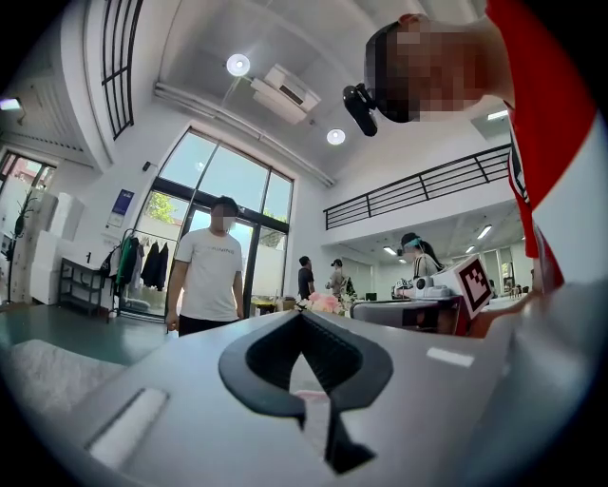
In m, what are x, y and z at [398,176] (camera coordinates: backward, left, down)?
(-3.299, -2.653, -1.763)

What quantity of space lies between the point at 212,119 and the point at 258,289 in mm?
4521

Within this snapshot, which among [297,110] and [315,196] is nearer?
[297,110]

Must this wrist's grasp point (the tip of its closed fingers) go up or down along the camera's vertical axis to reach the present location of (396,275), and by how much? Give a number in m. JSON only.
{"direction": "down", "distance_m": 1.580}

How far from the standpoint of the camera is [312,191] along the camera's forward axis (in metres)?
4.796

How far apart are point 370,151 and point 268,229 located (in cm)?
416.2

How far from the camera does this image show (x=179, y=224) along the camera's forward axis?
7.739ft

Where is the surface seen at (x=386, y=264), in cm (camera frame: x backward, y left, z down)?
(-643.7, -417.6, 118.9)

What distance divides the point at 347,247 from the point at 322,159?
3.665 meters

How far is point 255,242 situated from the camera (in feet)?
11.208

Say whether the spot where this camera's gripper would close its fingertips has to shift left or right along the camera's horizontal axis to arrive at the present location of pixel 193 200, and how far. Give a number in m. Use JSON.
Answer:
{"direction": "left", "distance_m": 2.293}

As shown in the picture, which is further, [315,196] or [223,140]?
[315,196]

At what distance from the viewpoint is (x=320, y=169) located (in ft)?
16.490

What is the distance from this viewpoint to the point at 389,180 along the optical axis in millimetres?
3468

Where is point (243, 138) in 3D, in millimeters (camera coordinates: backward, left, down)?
(-3276, 1575, -2797)

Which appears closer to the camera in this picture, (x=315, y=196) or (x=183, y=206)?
(x=183, y=206)

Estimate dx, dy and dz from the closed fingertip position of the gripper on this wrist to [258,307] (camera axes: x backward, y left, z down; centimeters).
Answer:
(-286.4, 96.1, 144.5)

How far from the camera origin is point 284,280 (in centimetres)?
377.2

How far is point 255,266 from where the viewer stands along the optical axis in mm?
3366

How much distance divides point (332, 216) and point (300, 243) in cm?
157.5

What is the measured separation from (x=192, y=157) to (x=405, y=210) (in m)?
5.276

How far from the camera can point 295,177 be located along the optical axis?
4.593 metres

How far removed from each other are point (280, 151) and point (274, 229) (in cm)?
236.1

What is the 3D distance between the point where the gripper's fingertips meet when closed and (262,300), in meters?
3.615

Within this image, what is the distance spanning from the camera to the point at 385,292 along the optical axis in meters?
6.149
